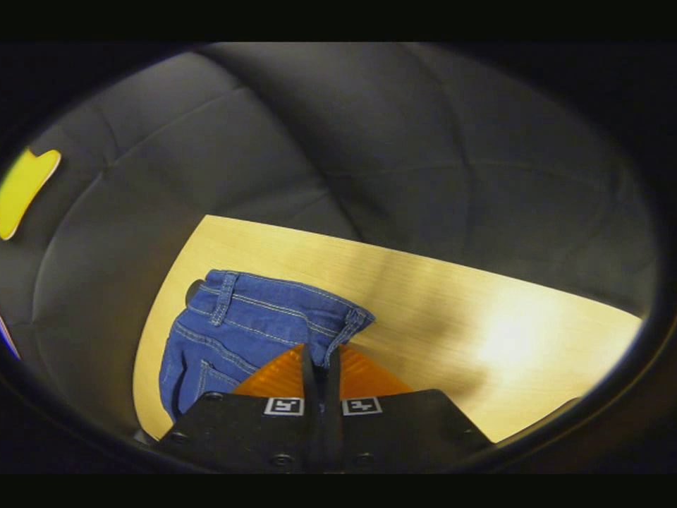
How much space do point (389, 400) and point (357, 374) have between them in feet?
0.112

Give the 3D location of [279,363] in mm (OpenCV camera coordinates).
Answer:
(-33, 71, 104)

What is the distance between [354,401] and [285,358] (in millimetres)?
62

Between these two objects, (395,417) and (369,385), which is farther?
(369,385)

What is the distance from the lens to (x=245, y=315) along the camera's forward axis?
16.2cm

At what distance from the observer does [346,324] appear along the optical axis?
0.486 ft

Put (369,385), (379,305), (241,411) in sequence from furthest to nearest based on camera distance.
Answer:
(379,305) > (369,385) > (241,411)

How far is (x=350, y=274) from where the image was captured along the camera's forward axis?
184 millimetres

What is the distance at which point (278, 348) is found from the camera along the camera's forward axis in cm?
14.1

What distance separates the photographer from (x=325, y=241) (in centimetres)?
20.9

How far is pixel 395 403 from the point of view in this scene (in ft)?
0.197

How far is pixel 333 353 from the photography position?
122 millimetres

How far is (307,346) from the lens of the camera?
13.4 centimetres

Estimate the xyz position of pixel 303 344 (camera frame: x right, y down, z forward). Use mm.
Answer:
(-23, 71, 135)

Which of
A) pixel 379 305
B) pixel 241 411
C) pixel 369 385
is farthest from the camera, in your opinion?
pixel 379 305

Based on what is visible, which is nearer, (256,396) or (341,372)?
(256,396)

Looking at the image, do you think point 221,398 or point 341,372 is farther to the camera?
point 341,372

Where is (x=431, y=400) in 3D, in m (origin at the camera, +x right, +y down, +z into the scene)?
(0.040, 0.065, 0.058)

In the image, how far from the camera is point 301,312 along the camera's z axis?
0.157m

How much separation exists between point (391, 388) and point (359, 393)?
1.6cm

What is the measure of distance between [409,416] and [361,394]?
3.0 centimetres

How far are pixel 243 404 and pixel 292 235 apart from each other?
0.635 ft
